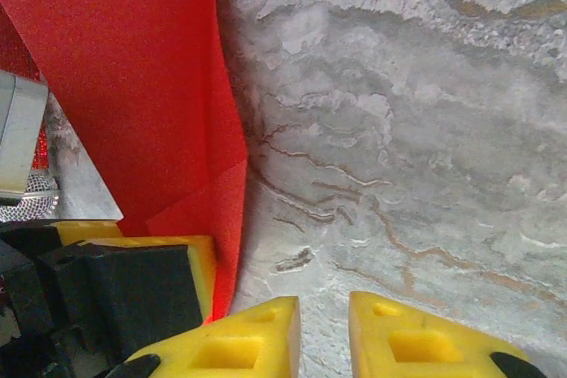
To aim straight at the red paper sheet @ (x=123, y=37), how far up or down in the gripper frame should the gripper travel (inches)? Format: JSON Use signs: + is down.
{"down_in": -2.0}
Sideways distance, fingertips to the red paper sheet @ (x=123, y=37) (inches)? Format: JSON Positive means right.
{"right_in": -3.4}
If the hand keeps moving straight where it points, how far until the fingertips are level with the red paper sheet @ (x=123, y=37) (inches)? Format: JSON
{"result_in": 4.2}
